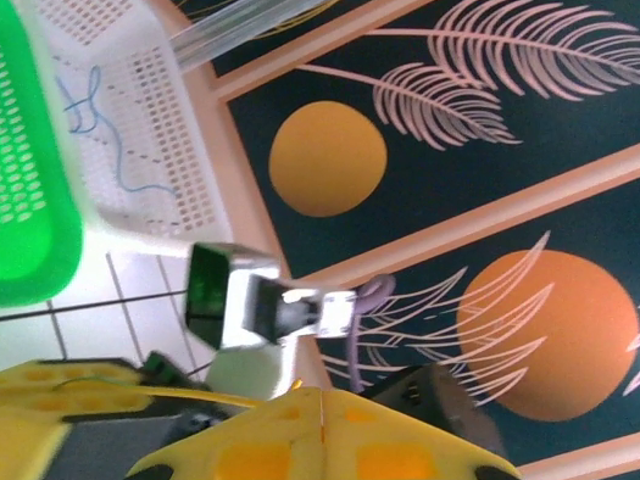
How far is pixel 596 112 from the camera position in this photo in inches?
25.74

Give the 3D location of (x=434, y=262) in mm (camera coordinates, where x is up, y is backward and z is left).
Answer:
(-32, -694, -164)

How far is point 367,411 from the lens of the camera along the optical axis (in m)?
0.08

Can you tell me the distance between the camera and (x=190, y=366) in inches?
22.84

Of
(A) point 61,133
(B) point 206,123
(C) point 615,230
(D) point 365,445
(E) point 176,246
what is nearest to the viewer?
(D) point 365,445

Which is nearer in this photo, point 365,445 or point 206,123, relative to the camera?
point 365,445

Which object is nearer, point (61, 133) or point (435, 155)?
point (61, 133)

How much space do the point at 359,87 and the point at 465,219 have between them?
253 millimetres

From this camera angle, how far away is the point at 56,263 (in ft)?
0.98

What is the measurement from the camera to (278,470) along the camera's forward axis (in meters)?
0.07

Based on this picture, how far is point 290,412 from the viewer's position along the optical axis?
8.1 cm

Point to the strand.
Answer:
[165, 392]

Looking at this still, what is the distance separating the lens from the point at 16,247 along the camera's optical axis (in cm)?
31.1

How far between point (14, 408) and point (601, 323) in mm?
685

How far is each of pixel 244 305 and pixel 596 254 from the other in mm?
604

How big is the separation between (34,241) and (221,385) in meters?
0.18

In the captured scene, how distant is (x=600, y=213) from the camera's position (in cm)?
64.8

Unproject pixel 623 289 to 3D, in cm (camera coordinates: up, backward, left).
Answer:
(-6.5, -63.9, -40.0)
